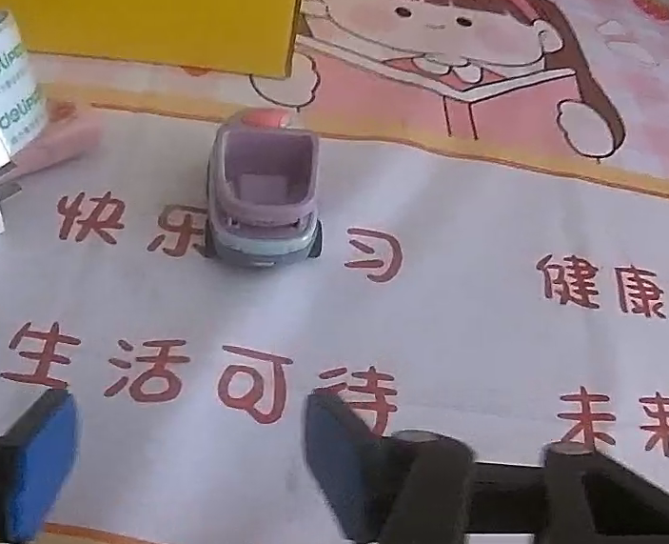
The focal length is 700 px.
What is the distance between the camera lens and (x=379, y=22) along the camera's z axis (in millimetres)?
385

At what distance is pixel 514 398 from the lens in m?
0.252

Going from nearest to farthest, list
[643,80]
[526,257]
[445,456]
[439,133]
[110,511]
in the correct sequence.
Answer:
[445,456] < [110,511] < [526,257] < [439,133] < [643,80]

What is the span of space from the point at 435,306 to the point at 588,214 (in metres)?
0.102

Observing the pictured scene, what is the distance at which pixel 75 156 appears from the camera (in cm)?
28.3

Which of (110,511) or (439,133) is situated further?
(439,133)

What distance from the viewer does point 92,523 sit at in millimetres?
196

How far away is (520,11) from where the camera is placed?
16.64 inches

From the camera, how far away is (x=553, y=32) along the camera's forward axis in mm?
414

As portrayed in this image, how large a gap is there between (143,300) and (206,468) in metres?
0.068

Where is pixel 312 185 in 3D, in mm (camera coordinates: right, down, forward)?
(-7, -29, 241)

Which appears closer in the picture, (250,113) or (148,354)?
(148,354)

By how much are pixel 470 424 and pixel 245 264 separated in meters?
0.098

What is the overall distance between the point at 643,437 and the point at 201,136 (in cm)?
22.3

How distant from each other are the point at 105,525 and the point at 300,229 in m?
0.119

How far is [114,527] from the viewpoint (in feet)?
0.646

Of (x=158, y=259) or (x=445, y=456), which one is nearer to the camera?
(x=445, y=456)

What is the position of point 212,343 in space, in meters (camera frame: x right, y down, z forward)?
(-0.042, 0.025, 0.242)

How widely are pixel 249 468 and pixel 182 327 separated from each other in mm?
57

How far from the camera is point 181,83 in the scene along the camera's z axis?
0.323 meters

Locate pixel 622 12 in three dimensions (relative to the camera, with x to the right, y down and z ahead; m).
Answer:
(0.214, -0.177, 0.456)

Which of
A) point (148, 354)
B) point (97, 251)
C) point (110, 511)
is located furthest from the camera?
point (97, 251)

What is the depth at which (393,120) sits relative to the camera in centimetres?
33.2
